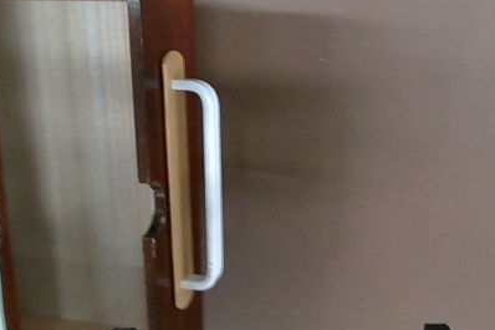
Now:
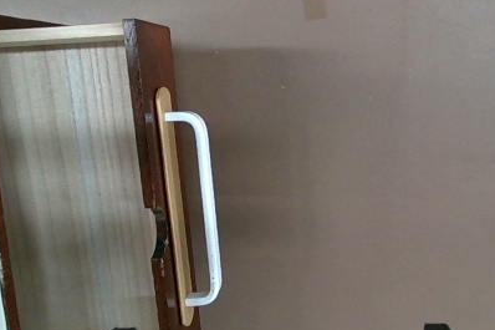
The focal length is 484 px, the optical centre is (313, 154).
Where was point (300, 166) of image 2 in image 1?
[332, 149]
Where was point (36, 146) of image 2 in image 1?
[51, 100]
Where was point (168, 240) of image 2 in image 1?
[165, 219]
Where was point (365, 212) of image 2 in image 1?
[399, 209]
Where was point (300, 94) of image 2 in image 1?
[340, 69]
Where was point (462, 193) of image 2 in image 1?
out of view
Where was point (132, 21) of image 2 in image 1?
out of view
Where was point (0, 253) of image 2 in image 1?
out of view
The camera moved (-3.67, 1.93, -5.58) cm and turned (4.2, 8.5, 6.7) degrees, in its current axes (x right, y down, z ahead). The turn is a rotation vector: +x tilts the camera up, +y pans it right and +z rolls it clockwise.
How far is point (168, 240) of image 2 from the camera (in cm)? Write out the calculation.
Match in image 1: (165, 219)
Lens distortion: small
Without the rotation = (165, 219) rotated by (-4.2, -8.5, -6.7) degrees = (91, 283)
Parallax in x = 91 - 168 = -77 px
Pixels from centre = 91 - 313 = -222 px
Depth = (focal length × move right - pixels from centre × move ahead) / parallax = (484 × (-3.67) - (-222) × (-5.58)) / (-77) = (-1776.28 - 1238.76) / (-77) = -3015.04 / (-77) = 39.2 cm
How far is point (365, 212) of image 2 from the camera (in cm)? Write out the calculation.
Match in image 1: (399, 209)
Lens distortion: small
Without the rotation = (399, 209) rotated by (-4.2, -8.5, -6.7) degrees = (335, 238)
Parallax in x = 335 - 365 = -30 px
Pixels from centre = 335 - 313 = 22 px
Depth = (focal length × move right - pixels from centre × move ahead) / parallax = (484 × (-3.67) - 22 × (-5.58)) / (-30) = (-1776.28 - (-122.76)) / (-30) = -1653.52 / (-30) = 55.1 cm
